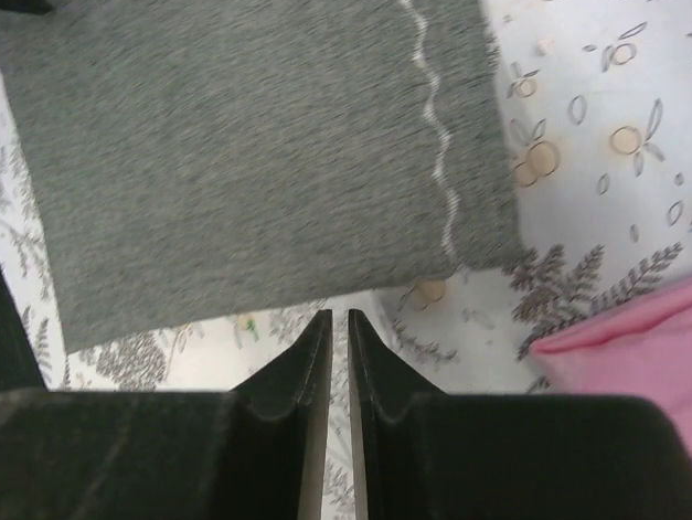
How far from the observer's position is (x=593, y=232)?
0.143m

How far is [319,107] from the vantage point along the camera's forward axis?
180mm

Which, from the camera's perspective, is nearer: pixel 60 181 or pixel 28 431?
pixel 28 431

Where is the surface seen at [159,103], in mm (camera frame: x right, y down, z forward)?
(-91, -77, 211)

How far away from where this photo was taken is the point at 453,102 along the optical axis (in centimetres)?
15.7

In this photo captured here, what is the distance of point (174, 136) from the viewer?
208 mm

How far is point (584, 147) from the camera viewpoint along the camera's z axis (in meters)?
0.141

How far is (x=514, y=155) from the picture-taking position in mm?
151

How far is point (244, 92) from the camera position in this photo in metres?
0.191

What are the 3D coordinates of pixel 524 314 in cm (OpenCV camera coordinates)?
(6.4, 1.9, 15.4)

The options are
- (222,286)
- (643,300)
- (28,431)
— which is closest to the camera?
(28,431)

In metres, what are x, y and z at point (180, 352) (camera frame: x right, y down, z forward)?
(-0.088, 0.049, 0.229)

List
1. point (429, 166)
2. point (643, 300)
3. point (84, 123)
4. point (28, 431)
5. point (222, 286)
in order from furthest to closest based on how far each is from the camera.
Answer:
1. point (84, 123)
2. point (222, 286)
3. point (429, 166)
4. point (643, 300)
5. point (28, 431)

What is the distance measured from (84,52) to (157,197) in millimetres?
92

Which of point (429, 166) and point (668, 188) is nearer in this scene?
point (668, 188)

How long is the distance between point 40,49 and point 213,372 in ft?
0.680

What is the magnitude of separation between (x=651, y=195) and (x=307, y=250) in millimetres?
126

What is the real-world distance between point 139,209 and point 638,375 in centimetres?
22.5

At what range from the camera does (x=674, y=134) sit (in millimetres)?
131

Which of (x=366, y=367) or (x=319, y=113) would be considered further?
(x=319, y=113)

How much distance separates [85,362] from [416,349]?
0.213 m

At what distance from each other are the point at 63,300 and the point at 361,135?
0.217 metres

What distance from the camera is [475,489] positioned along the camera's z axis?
1.36 inches
